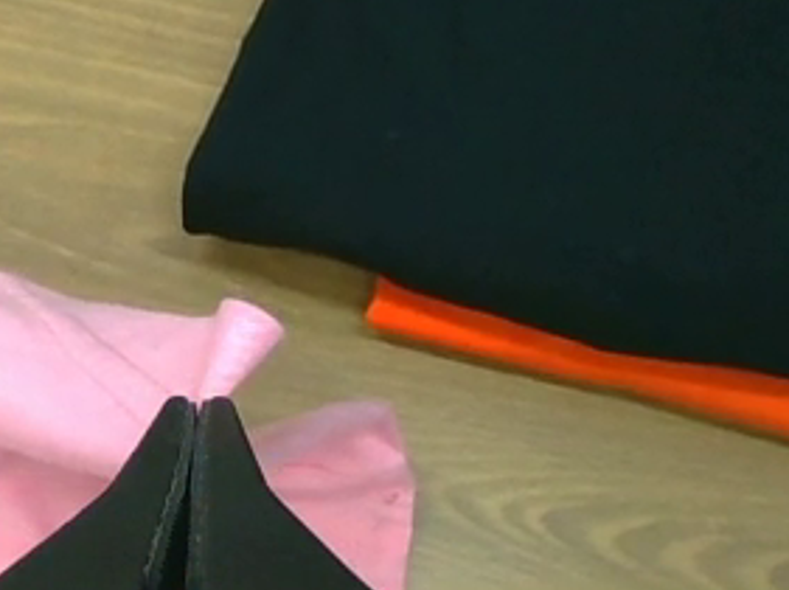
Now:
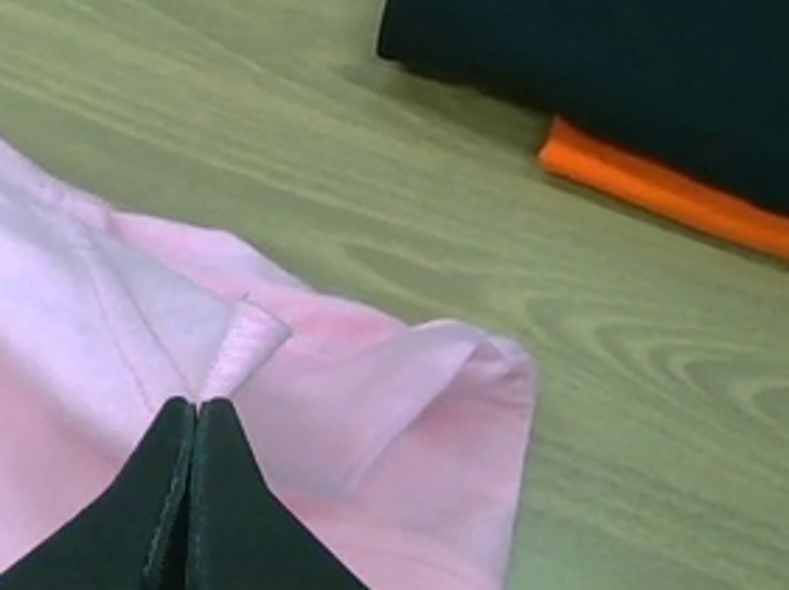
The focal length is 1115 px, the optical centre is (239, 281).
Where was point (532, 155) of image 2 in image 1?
[360, 314]
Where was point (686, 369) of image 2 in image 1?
[542, 520]
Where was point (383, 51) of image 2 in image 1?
[188, 225]
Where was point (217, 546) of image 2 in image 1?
on the gripper
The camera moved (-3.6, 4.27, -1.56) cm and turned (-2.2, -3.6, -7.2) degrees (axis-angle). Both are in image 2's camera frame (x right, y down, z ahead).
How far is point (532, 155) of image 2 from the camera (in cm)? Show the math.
Match in image 1: (360, 314)
Lens distortion: small
Without the rotation = (360, 314) rotated by (2.2, 3.6, 7.2) degrees = (429, 291)
Shift in y = 291 - 155 = 136 px
Pixels from centre = 291 - 281 = 10 px
Depth = (focal length * move down - pixels from centre * move ahead) / shift = (1115 * 4.27 - 10 * (-1.56)) / 136 = (4761.05 - (-15.6)) / 136 = 4776.65 / 136 = 35.1 cm
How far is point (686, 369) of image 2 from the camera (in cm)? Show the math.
Match in image 1: (542, 520)
Lens distortion: small
Without the rotation = (542, 520) rotated by (2.2, 3.6, 7.2) degrees = (585, 520)
Shift in y = 520 - 369 = 151 px
Pixels from centre = 520 - 281 = 239 px
Depth = (focal length * move down - pixels from centre * move ahead) / shift = (1115 * 4.27 - 239 * (-1.56)) / 151 = (4761.05 - (-372.84)) / 151 = 5133.89 / 151 = 34.0 cm
